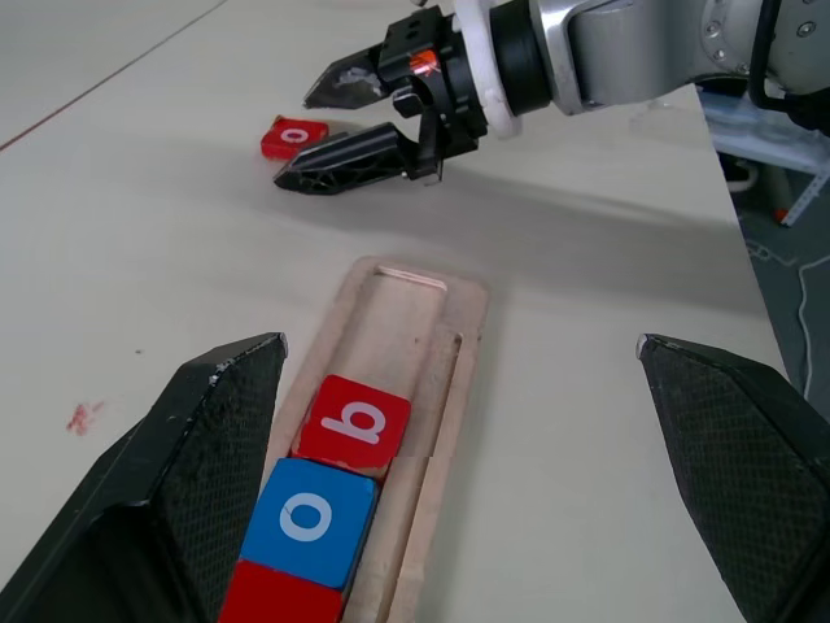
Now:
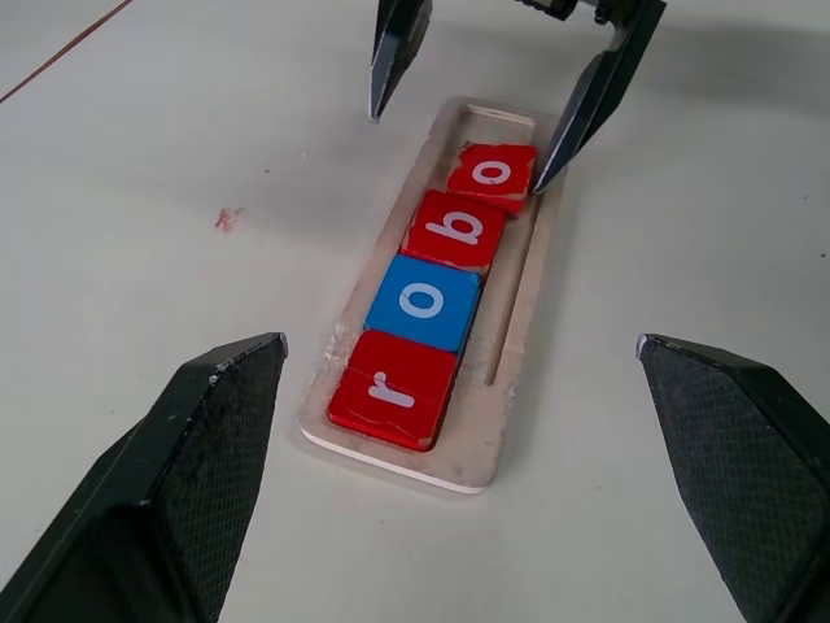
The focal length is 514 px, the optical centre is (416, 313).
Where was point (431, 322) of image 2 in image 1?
[315, 545]
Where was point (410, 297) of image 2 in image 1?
[293, 513]
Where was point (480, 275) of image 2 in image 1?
[377, 479]
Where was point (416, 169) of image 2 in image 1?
[318, 342]
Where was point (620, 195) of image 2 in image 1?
[534, 370]
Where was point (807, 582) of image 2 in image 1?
on the gripper
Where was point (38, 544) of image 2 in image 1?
on the gripper
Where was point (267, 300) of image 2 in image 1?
hidden
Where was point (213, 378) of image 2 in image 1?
on the gripper
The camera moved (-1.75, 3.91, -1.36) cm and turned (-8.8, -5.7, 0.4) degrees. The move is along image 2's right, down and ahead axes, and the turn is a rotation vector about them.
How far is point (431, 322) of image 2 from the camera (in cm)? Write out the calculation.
In image 1: (315, 545)
Lens distortion: small
Without the rotation = (315, 545) rotated by (8.8, 5.7, -0.4) degrees = (373, 453)
Disparity in y = 453 − 322 = 131 px
Pixels from centre = 453 − 313 = 140 px
Depth = (focal length × move down − pixels from centre × move ahead) ÷ disparity = (514 × 3.91 − 140 × (-1.36)) ÷ 131 = (2009.74 − (-190.4)) ÷ 131 = 2200.14 ÷ 131 = 16.8 cm
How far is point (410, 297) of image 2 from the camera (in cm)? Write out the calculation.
In image 1: (293, 513)
Lens distortion: small
Without the rotation = (293, 513) rotated by (8.8, 5.7, -0.4) degrees = (351, 424)
Disparity in y = 424 − 297 = 127 px
Pixels from centre = 424 − 313 = 111 px
Depth = (focal length × move down − pixels from centre × move ahead) ÷ disparity = (514 × 3.91 − 111 × (-1.36)) ÷ 127 = (2009.74 − (-150.96)) ÷ 127 = 2160.7 ÷ 127 = 17.0 cm
